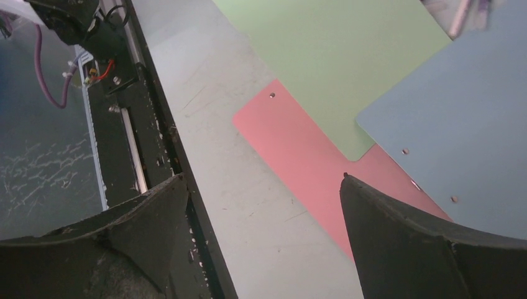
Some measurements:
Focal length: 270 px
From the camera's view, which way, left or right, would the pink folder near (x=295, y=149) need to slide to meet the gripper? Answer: Left.
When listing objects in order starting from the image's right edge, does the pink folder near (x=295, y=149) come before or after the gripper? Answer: Before.
